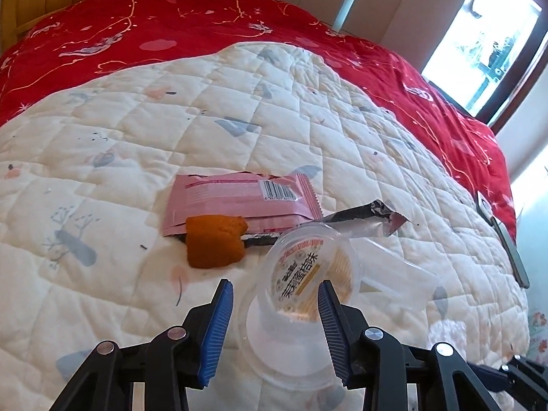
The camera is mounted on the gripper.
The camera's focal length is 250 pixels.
**Question:** After a horizontal flip of the image, would the pink wrapper at <242, 198> sit on the right side of the silver foil wrapper at <370, 216>?
**Answer:** yes

**Question:** If the image is turned a quarter turn counterclockwise, does the silver foil wrapper at <370, 216> end up higher or lower than the orange chunk at <214, 246>?
**Answer:** higher

